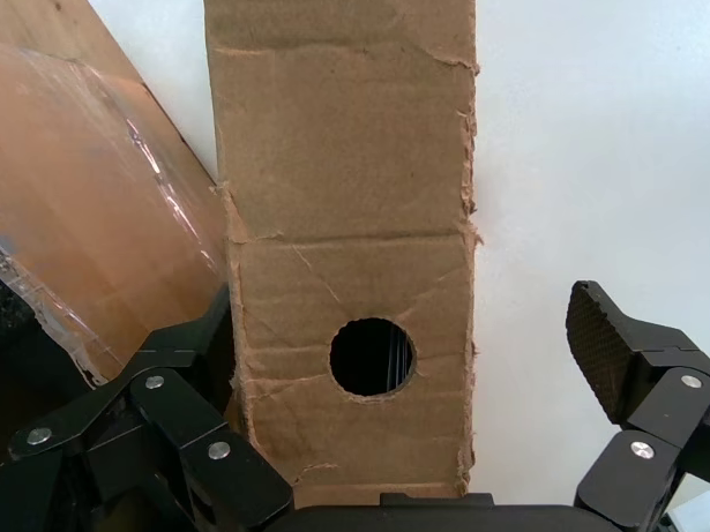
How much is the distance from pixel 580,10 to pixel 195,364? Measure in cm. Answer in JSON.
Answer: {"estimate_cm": 28.2}
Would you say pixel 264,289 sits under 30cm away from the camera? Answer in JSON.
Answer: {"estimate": true}
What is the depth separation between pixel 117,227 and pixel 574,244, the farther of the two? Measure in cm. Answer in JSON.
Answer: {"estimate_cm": 12.9}
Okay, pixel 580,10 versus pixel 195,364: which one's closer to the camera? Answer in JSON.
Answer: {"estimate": "pixel 195,364"}
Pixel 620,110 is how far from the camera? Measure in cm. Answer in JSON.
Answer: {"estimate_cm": 29.3}
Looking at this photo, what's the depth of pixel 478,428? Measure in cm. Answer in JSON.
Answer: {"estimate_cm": 35.8}
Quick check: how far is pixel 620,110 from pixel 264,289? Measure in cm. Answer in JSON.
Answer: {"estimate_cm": 27.2}
